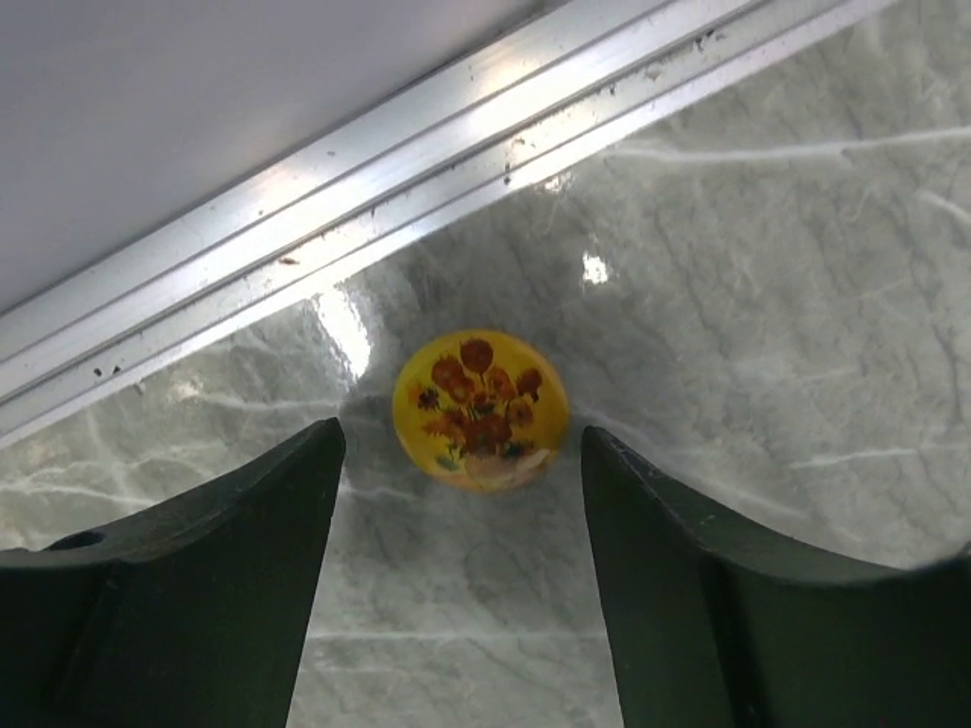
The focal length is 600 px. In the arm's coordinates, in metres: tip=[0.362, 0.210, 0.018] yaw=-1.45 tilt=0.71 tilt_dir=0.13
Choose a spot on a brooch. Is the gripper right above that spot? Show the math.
Brooch: at (480, 407)
Spot straight below the gripper: (459, 438)
Offset right in the picture ≈ 0.005 m
Offset up in the picture ≈ 0.008 m
Picture right, in the arm's axes = (cos(yaw), sin(yaw)) = (cos(-1.45), sin(-1.45)) = (0.121, -0.993)
Picture up, in the arm's axes = (-sin(yaw), cos(yaw)) = (0.993, 0.121)
Move = offset right × picture right + offset up × picture up = 0.005 × (0.121, -0.993) + 0.008 × (0.993, 0.121) = (0.009, -0.004) m
New position = tip + move = (0.362, 0.210) + (0.009, -0.004) = (0.371, 0.206) m
Length of the move = √(0.009² + (-0.004)²) = 0.010 m
Lined up (within 0.02 m)? 0.010 < 0.02, so yes
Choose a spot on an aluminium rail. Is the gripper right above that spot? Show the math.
Aluminium rail: at (380, 182)
Spot straight below the gripper: (459, 438)
Offset right in the picture ≈ -0.021 m
Offset up in the picture ≈ 0.063 m
Picture right, in the arm's axes = (cos(yaw), sin(yaw)) = (cos(-1.45), sin(-1.45)) = (0.121, -0.993)
Picture up, in the arm's axes = (-sin(yaw), cos(yaw)) = (0.993, 0.121)
Move = offset right × picture right + offset up × picture up = -0.021 × (0.121, -0.993) + 0.063 × (0.993, 0.121) = (0.060, 0.028) m
New position = tip + move = (0.362, 0.210) + (0.060, 0.028) = (0.422, 0.238) m
Length of the move = √(0.060² + 0.028²) = 0.066 m
Lined up (within 0.02 m)? 0.066 ≥ 0.02, so no
